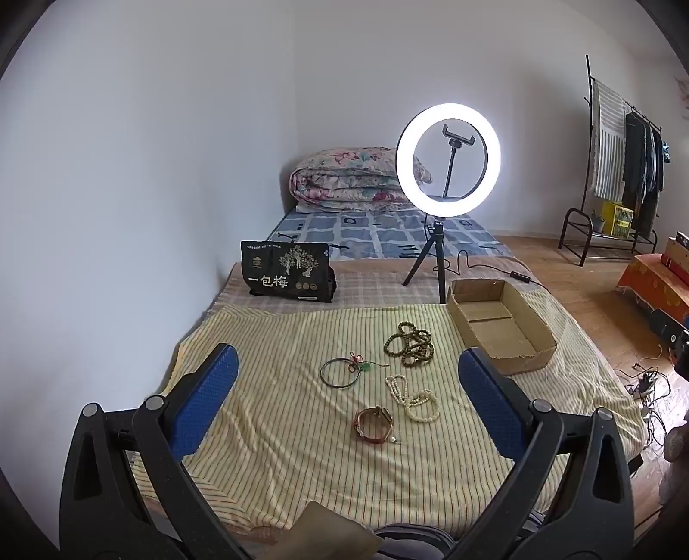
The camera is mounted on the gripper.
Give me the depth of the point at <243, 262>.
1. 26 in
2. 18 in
1
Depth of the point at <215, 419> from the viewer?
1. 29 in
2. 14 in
2
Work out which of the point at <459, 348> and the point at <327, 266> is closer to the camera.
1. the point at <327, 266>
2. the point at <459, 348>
2
